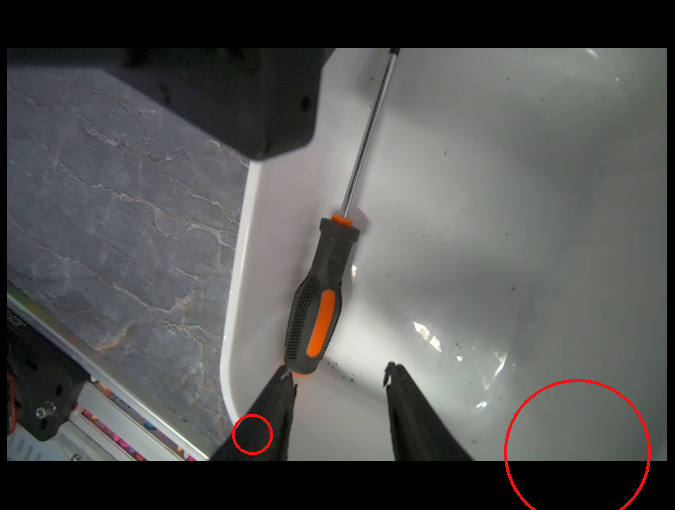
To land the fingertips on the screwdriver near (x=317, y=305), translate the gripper 1.3 cm left, 0.0 cm up and 4.5 cm forward.
